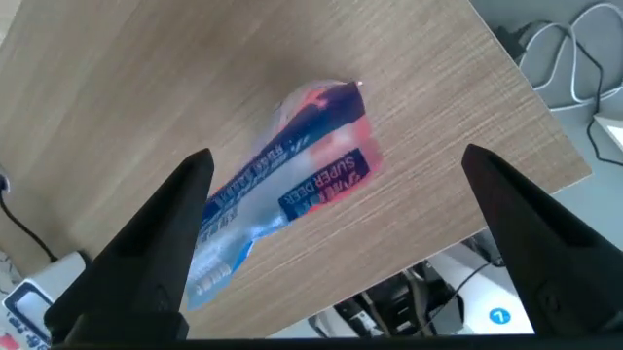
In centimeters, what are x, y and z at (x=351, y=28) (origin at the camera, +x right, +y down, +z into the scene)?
(3.7, -12.5, 27.5)

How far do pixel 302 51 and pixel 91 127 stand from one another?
279mm

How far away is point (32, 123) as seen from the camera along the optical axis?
41.4 cm

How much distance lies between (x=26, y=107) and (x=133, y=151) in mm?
176

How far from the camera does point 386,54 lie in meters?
0.274

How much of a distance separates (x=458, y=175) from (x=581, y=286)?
0.228 m

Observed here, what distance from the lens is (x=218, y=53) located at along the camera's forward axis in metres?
0.312

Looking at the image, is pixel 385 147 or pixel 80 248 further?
pixel 80 248

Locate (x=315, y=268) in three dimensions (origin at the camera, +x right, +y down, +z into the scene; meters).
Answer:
(0.007, 0.102, 0.338)

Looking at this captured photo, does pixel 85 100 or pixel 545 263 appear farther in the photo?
pixel 85 100

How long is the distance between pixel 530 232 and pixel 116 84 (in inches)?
16.00

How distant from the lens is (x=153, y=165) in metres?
0.367

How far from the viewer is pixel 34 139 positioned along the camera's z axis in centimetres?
41.8

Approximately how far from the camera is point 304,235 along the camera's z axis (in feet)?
1.093

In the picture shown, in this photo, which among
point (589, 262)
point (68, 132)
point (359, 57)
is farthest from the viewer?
point (68, 132)

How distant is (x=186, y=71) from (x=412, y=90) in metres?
0.224

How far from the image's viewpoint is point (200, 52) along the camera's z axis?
1.044 feet

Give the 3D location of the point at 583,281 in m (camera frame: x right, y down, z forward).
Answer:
(0.058, 0.023, 0.066)

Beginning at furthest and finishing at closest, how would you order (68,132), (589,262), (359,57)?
(68,132)
(359,57)
(589,262)

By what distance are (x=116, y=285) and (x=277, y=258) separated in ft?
0.938

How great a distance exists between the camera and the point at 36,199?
44.3 cm

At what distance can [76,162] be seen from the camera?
0.403m
